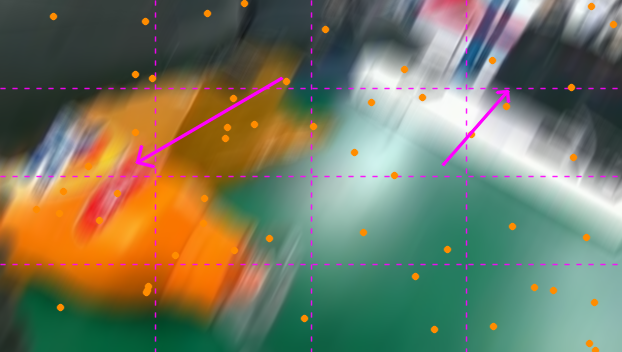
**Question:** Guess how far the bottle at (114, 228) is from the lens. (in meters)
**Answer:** approximately 0.194 m

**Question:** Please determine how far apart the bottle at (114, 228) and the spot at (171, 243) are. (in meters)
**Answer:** approximately 0.025 m

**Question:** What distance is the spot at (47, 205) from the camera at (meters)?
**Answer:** approximately 0.197 m

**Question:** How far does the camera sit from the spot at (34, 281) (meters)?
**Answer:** approximately 0.211 m

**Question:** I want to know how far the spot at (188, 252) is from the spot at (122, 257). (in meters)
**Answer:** approximately 0.028 m

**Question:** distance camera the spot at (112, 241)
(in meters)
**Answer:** approximately 0.192 m

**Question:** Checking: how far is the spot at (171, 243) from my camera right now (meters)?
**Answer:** approximately 0.200 m

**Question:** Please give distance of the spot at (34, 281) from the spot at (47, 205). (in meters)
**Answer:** approximately 0.042 m

